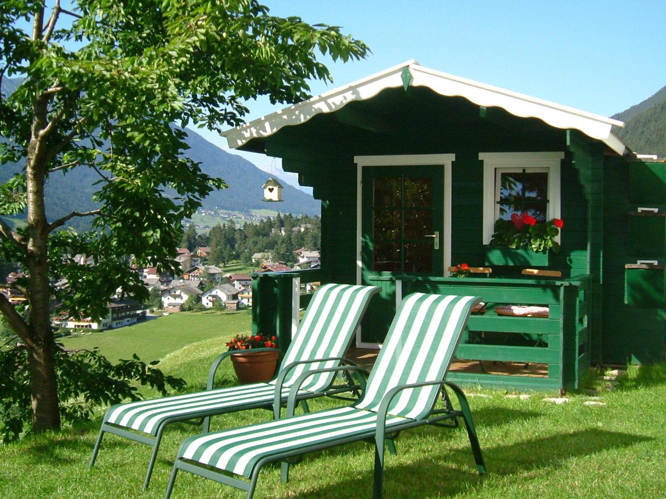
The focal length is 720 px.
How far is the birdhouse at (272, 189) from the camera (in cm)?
975.0
